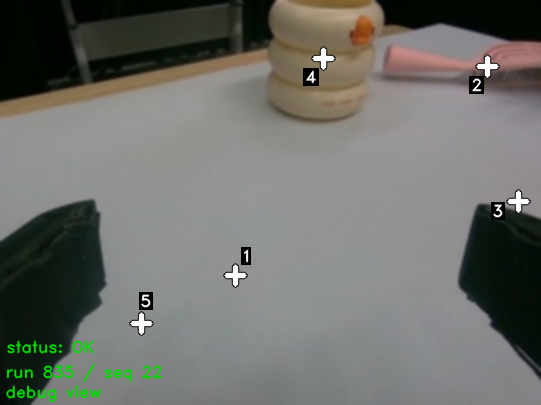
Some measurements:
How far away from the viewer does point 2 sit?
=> 43.2 cm
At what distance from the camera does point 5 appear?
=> 18.5 cm
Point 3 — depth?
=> 27.8 cm
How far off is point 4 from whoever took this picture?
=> 32.2 cm
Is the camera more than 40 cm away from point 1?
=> no
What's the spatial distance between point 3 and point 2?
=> 22.8 cm
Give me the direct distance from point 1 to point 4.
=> 21.1 cm
